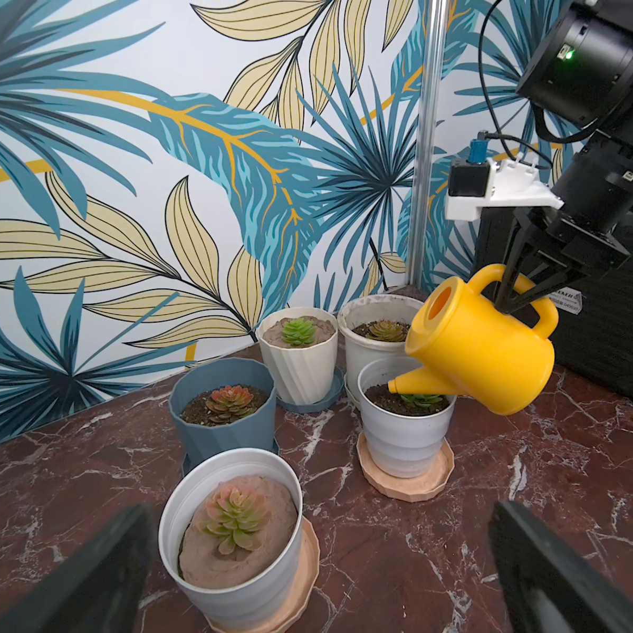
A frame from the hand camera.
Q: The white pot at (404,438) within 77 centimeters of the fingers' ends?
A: Yes.
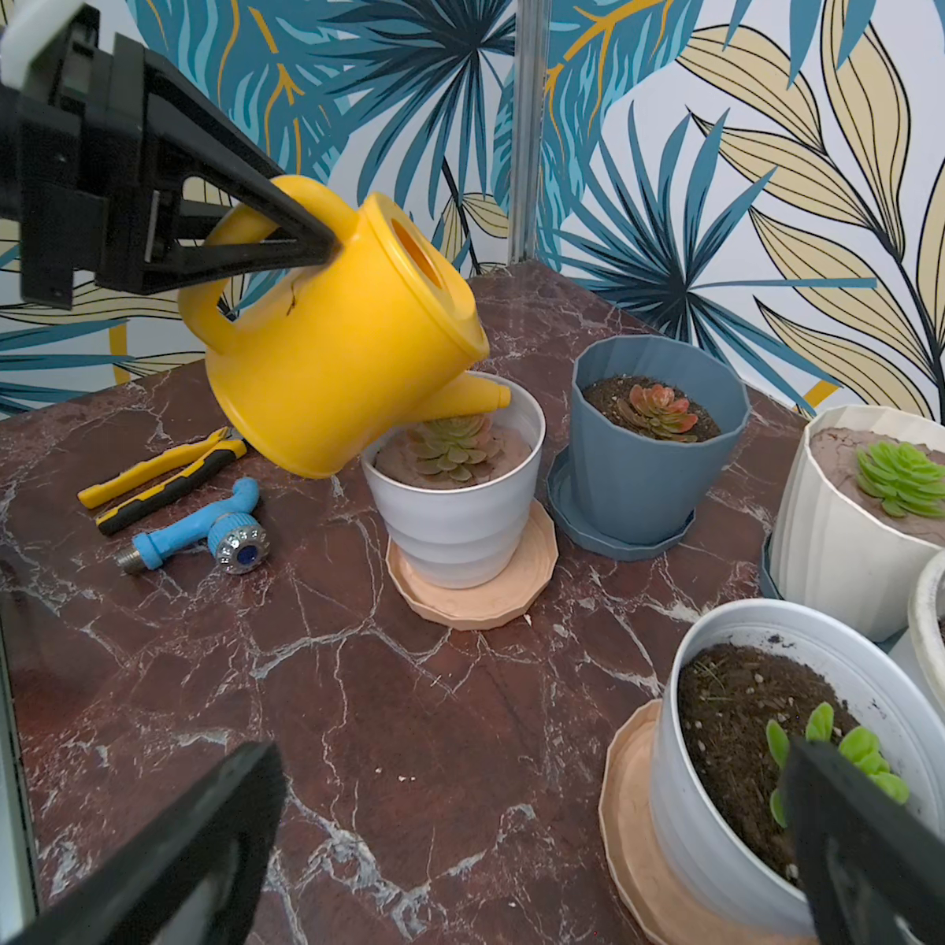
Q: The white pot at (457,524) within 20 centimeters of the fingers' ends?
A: No.
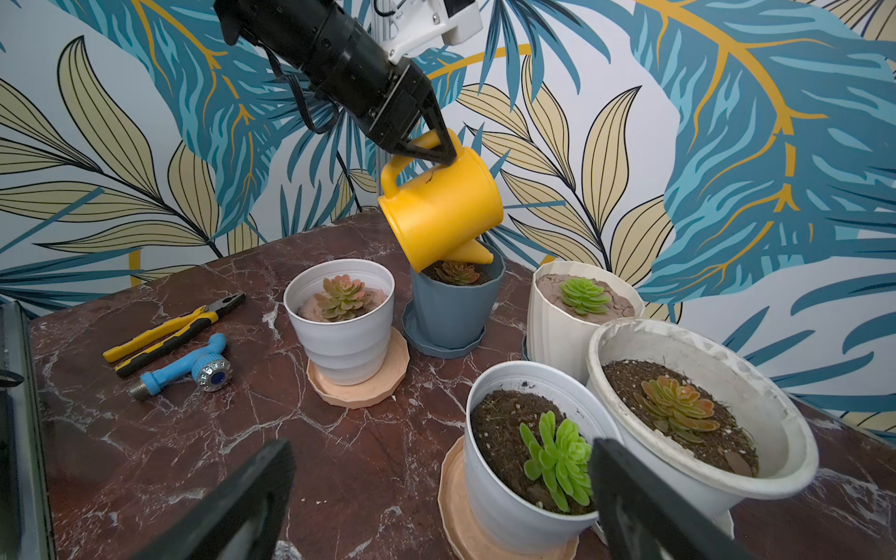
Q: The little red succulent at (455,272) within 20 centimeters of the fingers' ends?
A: No.
